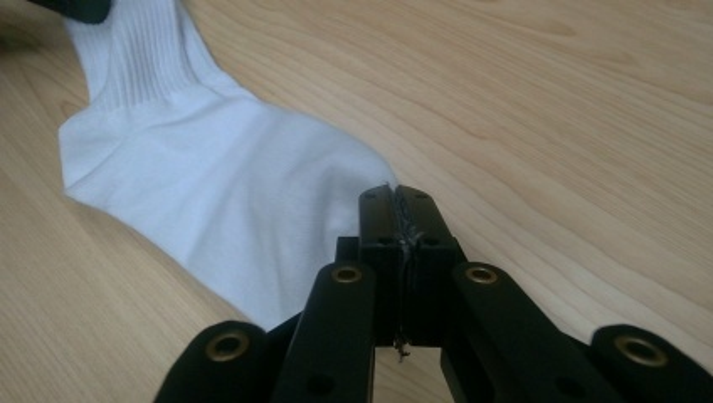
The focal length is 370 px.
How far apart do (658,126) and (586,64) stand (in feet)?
0.164

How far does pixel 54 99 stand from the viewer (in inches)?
8.50

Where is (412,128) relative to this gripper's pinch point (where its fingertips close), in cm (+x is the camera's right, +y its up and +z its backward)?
(2.1, 4.5, -8.2)

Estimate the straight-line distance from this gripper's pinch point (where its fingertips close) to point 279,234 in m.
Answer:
0.070

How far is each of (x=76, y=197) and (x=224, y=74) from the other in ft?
0.329

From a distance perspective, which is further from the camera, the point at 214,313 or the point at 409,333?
the point at 214,313

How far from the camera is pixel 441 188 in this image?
0.590 ft

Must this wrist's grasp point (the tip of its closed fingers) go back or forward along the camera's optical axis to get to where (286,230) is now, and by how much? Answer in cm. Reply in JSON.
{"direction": "forward", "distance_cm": 5.4}

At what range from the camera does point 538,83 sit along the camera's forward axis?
0.662 ft

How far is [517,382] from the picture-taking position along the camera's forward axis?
4.9cm

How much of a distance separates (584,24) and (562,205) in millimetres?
123

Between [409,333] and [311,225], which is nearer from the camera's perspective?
[409,333]

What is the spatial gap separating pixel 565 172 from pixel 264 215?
0.486 ft

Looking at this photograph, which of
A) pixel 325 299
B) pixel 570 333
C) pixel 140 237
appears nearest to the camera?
pixel 325 299

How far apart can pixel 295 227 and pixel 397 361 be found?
0.072 metres

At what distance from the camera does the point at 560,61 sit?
207 millimetres

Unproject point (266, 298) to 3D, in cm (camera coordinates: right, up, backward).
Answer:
(-3.9, -4.2, -15.8)

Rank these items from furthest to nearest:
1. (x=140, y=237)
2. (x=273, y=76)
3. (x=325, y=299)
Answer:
(x=273, y=76) > (x=140, y=237) > (x=325, y=299)

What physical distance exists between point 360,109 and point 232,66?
0.084m

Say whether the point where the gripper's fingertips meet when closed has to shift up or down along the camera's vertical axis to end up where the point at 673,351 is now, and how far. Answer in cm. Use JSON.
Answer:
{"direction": "down", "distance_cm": 1.6}

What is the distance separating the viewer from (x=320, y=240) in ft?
0.537

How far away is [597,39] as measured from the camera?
0.212 metres

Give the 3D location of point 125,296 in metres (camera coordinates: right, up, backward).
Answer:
(-0.106, -0.044, -0.167)

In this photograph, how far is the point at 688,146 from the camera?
182mm

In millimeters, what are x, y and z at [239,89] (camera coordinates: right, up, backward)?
(-66, 63, -207)

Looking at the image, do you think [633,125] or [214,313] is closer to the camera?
[214,313]

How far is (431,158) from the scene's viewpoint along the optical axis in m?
0.187
